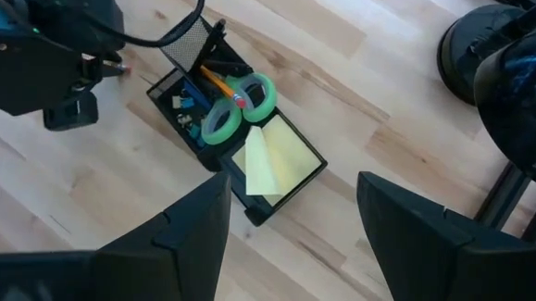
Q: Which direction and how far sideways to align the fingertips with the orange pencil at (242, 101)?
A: 34 mm to the left.
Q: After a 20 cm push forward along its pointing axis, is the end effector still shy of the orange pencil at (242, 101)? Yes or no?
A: No.
